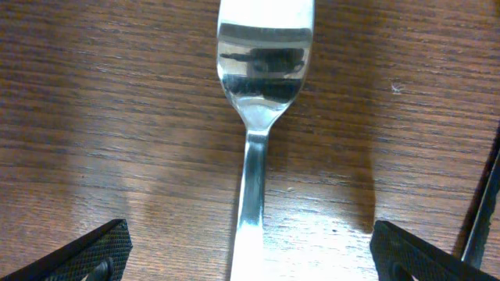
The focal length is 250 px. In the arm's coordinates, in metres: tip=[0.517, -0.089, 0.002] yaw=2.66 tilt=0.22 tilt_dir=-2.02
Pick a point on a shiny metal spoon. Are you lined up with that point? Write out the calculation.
Shiny metal spoon: at (264, 28)
Spot straight below the gripper: (247, 226)
Error right in the picture ≈ 0.005 m
Error up in the picture ≈ 0.070 m
Picture right, in the arm's axes = (cos(yaw), sin(yaw)) = (cos(2.66), sin(2.66)) = (-0.886, 0.463)
Picture up, in the arm's axes = (-sin(yaw), cos(yaw)) = (-0.463, -0.886)
Move = error right · picture right + error up · picture up = 0.005 · (-0.886, 0.463) + 0.070 · (-0.463, -0.886) = (-0.037, -0.060) m
Goal = tip + move = (0.517, -0.089) + (-0.037, -0.060) = (0.480, -0.149) m
Distance to move = √((-0.037)² + (-0.060)²) = 0.070 m
Lined up (within 0.02 m)? 0.070 ≥ 0.02, so no
